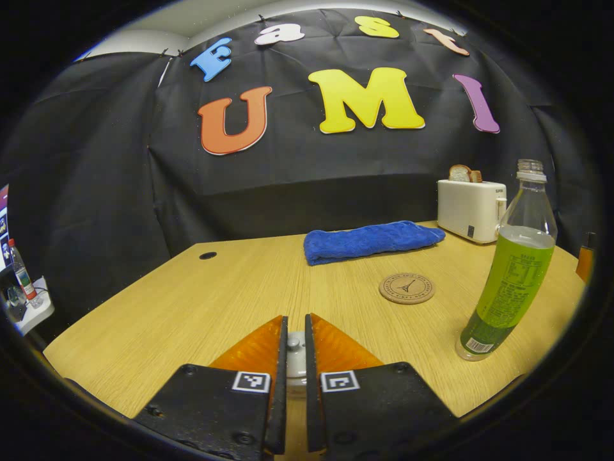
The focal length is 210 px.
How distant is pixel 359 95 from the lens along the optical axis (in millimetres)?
509

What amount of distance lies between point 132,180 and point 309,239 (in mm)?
742

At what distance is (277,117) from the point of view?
0.580 metres

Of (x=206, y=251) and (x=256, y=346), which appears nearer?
(x=256, y=346)

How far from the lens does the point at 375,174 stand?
56.2 centimetres

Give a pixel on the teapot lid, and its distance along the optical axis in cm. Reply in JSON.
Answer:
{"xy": [295, 358], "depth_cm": 9.4}

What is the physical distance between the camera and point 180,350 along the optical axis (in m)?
0.172

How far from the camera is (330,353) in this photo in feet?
0.293

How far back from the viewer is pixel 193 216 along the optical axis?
70.9 centimetres

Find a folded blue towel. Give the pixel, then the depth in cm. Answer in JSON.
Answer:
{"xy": [369, 241], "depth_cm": 44.8}

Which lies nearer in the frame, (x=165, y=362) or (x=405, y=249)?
(x=165, y=362)

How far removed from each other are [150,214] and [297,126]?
68.1 centimetres

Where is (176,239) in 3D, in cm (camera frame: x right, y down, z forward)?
(-54.1, 3.9, 72.9)

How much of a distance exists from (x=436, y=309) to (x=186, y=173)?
859 millimetres

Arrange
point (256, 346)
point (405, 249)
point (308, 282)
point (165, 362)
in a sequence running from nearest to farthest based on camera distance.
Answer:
point (256, 346)
point (165, 362)
point (308, 282)
point (405, 249)

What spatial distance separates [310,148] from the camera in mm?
582

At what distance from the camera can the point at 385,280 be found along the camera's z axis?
0.304 metres

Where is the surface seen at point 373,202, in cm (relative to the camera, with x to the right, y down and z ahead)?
(20.2, -9.5, 58.9)

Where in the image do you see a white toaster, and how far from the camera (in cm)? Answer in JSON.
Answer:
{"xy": [469, 208], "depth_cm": 37.9}

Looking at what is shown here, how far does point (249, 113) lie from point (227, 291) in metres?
0.653

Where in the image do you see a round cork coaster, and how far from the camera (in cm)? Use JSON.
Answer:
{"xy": [407, 288], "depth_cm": 26.7}
